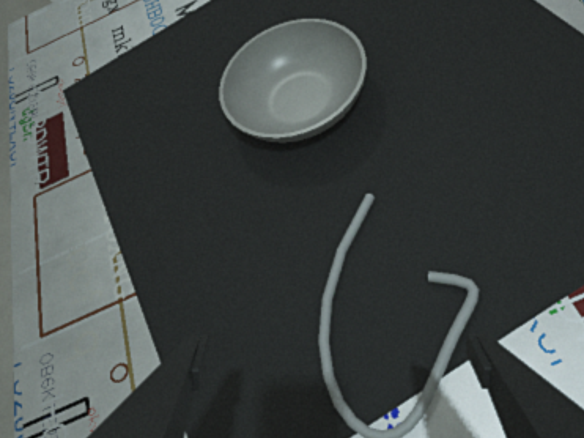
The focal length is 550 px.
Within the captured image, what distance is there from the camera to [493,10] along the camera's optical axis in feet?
1.423

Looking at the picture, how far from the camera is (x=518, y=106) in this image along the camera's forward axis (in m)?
0.388

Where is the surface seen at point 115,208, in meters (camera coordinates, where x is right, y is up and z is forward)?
(-0.144, 0.009, 0.454)

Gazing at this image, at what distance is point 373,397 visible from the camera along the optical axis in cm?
32.9

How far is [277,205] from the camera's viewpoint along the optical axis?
16.11 inches

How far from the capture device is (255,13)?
51.5cm

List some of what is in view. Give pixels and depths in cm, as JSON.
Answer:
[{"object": "bowl", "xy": [293, 81], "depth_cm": 45.6}]

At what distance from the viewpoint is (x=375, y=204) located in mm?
386

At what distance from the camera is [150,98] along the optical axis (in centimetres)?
50.3

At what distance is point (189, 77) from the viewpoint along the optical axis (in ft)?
1.642

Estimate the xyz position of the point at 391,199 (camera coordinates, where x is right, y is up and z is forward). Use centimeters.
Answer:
(6.9, 1.4, 38.4)
